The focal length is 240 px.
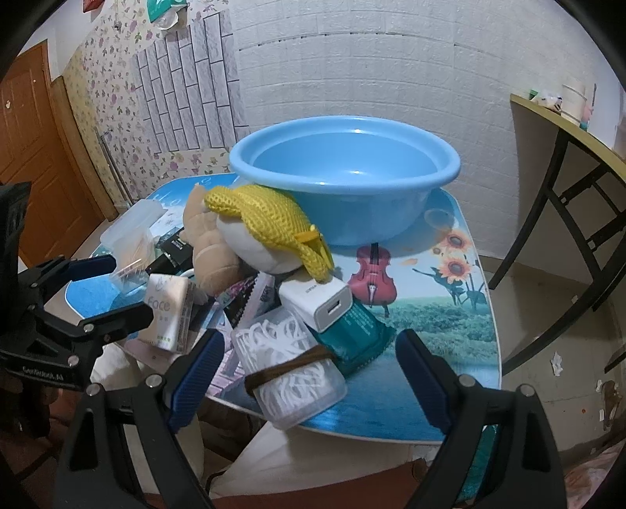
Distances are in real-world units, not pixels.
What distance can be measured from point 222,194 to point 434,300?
195 millimetres

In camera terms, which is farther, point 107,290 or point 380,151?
point 380,151

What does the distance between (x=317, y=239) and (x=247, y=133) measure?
83.3 centimetres

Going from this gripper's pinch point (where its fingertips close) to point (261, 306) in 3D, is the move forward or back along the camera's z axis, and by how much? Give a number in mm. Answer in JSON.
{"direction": "forward", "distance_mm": 49}

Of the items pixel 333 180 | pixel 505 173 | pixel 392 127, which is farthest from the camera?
pixel 505 173

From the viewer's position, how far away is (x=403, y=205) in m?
0.195

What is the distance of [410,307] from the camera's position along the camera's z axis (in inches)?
7.59

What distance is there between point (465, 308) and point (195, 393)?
216 mm

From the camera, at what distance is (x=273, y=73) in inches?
23.47

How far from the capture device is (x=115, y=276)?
226 millimetres

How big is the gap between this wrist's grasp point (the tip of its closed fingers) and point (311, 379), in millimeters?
32

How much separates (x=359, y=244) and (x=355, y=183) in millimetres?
94

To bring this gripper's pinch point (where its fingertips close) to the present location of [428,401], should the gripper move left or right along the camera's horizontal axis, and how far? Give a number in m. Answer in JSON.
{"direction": "right", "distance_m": 0.042}

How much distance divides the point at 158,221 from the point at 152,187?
1.203 m

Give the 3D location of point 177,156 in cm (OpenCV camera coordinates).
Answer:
(-66.2, -53.3, 97.6)

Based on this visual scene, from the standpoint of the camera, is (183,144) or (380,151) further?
(183,144)

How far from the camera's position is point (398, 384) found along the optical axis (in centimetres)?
14.8

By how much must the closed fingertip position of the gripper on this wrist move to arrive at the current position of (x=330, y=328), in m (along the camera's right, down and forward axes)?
(0.013, 0.012, 0.047)

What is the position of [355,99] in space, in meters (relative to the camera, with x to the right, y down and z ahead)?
(0.136, -0.502, 0.600)

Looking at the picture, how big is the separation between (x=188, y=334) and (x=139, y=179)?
5.019ft

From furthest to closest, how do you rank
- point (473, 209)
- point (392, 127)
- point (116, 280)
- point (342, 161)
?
point (473, 209) → point (342, 161) → point (392, 127) → point (116, 280)

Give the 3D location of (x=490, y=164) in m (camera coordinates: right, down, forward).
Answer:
(0.585, -0.325, 0.569)

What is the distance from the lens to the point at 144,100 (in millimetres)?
743

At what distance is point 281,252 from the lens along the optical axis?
16.1cm

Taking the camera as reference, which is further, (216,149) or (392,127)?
(216,149)

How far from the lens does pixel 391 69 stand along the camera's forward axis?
1.604 ft

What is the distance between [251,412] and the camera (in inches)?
5.59
